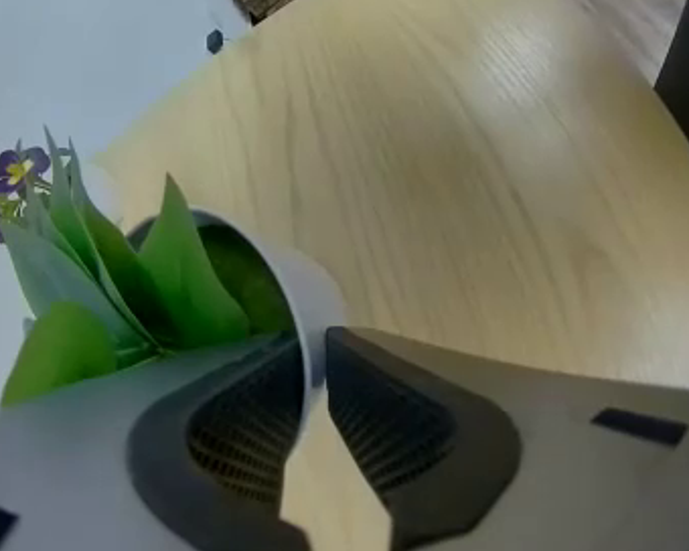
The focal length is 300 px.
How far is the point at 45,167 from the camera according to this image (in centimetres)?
18.9

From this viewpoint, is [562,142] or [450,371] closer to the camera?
[450,371]

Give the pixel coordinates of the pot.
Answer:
(311,310)

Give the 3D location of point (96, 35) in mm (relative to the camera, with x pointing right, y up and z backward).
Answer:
(-503, 449, -364)

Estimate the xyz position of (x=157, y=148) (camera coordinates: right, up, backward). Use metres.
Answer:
(-0.196, 0.123, -0.262)

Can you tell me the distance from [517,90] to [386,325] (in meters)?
0.159

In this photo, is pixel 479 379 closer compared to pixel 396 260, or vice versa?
pixel 479 379

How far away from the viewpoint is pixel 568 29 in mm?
134

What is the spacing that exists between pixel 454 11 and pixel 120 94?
1.988 feet

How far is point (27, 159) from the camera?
177 millimetres

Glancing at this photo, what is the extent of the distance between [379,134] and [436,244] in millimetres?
78

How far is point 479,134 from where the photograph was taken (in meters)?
0.159

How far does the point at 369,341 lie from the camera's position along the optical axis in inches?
4.04

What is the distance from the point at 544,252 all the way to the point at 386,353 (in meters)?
0.113

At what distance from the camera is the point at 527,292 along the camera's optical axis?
0.153 meters

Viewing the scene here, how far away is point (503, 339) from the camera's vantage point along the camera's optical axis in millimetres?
158

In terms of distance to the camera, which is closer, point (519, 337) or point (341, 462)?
point (519, 337)

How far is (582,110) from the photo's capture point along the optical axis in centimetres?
13.7
